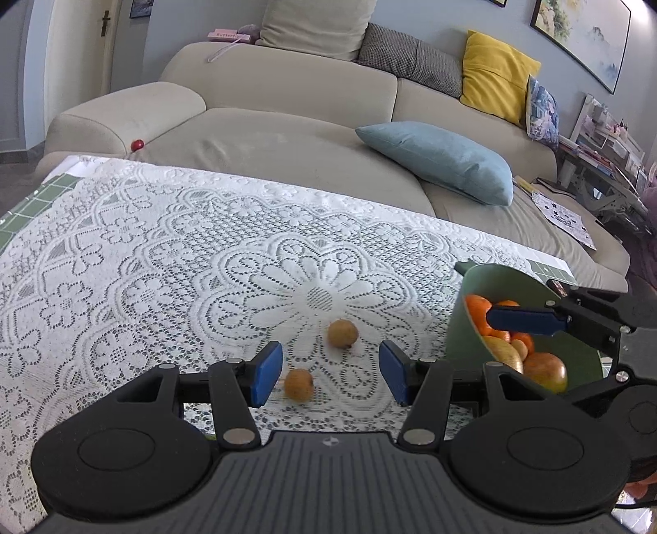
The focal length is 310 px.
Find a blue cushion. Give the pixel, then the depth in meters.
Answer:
[444,162], 0.702 meters

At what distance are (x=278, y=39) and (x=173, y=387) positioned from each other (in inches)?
52.98

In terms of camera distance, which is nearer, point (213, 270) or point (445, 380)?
point (445, 380)

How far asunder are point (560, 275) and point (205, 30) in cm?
161.6

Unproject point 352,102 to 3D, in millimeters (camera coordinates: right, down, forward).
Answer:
(88, -680, 1075)

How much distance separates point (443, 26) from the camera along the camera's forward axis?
39.40 inches

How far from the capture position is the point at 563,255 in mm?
714

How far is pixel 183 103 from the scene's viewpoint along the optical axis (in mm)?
843

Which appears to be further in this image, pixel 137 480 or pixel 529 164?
pixel 529 164

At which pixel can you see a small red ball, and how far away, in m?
(136, 145), 0.584 m

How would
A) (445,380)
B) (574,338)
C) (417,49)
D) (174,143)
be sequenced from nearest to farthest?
(445,380)
(574,338)
(174,143)
(417,49)

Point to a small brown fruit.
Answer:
(299, 384)

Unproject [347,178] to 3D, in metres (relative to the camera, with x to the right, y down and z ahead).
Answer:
(0.037, -0.202, 0.623)

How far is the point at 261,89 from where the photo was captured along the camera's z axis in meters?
1.019

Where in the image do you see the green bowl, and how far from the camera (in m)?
[485, 288], 0.314 m

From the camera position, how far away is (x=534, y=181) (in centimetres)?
124.6

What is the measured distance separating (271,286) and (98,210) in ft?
0.964

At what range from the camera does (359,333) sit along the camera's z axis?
0.300 m

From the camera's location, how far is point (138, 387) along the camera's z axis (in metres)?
0.075

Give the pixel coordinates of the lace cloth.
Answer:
[164, 267]

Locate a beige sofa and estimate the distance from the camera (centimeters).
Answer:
[288,95], 103.9 centimeters

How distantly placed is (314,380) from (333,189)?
41.0 cm

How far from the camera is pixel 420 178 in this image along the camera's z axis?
786mm
